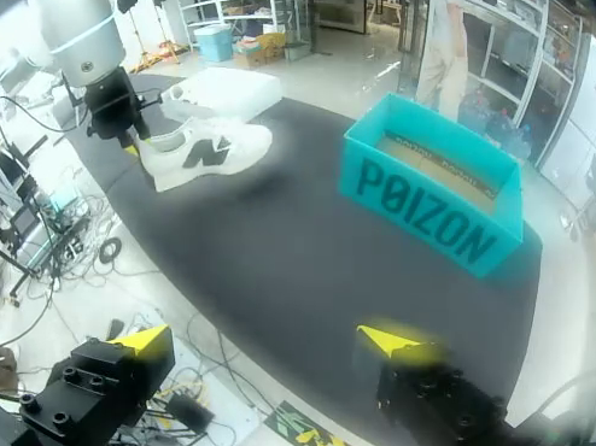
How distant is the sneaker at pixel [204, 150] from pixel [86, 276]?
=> around 155.2 cm
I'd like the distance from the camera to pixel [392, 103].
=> around 61.2 cm
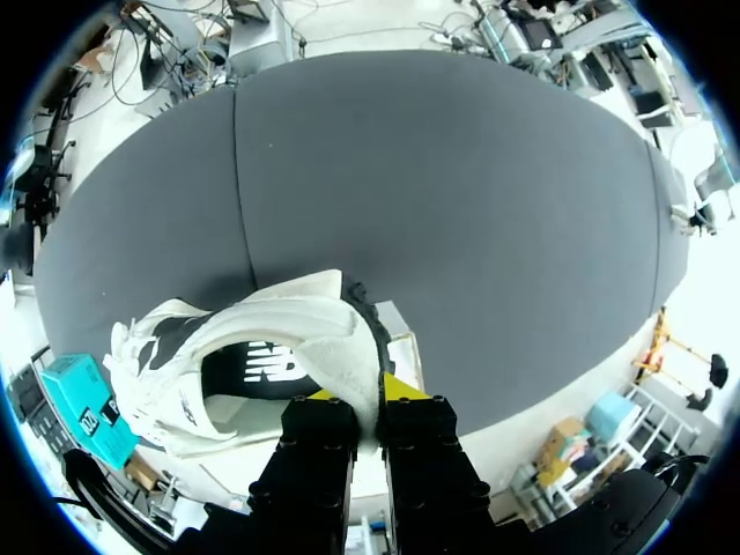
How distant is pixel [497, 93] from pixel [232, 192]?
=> around 42.3 cm
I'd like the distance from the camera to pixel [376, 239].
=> around 29.5 cm
